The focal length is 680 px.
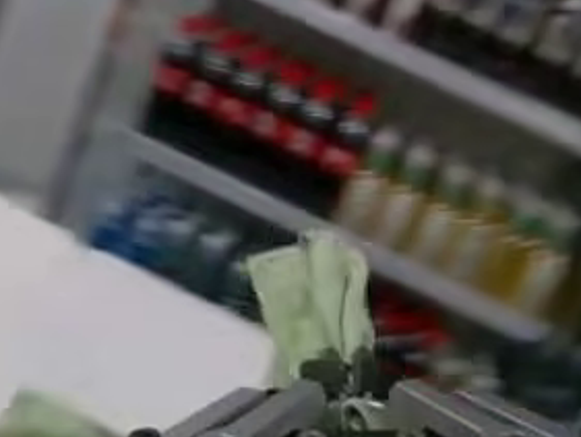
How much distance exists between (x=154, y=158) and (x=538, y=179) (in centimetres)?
84.4

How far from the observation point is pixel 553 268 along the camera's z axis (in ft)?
4.076

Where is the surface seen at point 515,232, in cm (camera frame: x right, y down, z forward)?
(42.1, 2.6, 126.0)

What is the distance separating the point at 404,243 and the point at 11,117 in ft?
4.304

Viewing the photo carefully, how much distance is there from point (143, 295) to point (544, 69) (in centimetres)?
95.9

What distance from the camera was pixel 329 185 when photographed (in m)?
1.298

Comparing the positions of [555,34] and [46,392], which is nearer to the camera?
[46,392]

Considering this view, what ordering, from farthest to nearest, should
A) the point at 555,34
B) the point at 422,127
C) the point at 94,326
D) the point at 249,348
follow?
1. the point at 422,127
2. the point at 555,34
3. the point at 249,348
4. the point at 94,326

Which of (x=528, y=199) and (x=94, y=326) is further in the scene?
(x=528, y=199)

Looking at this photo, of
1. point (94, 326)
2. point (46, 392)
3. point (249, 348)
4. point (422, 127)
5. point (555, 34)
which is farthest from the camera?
point (422, 127)

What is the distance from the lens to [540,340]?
124.0 cm

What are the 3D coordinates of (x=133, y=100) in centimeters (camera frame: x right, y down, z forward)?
(-30.2, -22.8, 131.9)

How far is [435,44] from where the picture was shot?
1.253 metres

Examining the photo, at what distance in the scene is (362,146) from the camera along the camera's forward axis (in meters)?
1.267

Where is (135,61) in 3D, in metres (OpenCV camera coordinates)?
(-0.293, -0.298, 1.294)

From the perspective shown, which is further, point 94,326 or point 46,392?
point 94,326

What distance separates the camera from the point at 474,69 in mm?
1253

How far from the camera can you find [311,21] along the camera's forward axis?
123.5cm

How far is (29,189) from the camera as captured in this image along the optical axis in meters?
2.050

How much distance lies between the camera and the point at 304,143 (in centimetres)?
126.2

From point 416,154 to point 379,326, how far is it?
12.99 inches

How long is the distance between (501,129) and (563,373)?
1.900ft

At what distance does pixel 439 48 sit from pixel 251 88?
1.171ft
